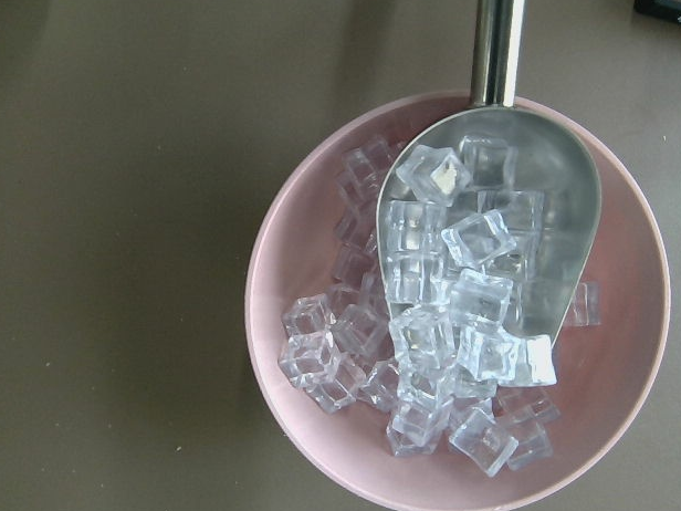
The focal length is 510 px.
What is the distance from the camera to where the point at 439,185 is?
0.773 feet

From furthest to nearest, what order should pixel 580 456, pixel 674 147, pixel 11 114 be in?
1. pixel 674 147
2. pixel 11 114
3. pixel 580 456

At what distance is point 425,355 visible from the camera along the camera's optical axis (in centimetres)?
24.6

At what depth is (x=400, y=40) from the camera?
12.80 inches

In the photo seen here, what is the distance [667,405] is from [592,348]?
0.119 m

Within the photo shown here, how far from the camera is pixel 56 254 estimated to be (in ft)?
1.049

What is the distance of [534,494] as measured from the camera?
0.799 ft

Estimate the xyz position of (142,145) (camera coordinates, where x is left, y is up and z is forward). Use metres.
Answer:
(0.123, 0.069, 0.319)

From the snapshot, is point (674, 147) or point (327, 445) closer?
point (327, 445)

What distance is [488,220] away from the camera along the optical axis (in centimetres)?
22.8

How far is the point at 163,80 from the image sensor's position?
318 mm

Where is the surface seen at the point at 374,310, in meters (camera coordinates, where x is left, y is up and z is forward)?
(-0.018, -0.030, 0.280)

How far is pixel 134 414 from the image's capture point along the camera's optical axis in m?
0.328

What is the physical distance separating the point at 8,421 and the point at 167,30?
26.6cm

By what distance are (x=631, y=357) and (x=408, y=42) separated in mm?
225

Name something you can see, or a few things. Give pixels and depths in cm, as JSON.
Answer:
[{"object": "metal scoop", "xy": [568, 205], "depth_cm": 23.4}, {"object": "pink bowl", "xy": [320, 216], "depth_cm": 29.0}]

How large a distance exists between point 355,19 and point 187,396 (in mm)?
263

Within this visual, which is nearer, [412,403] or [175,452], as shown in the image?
[412,403]
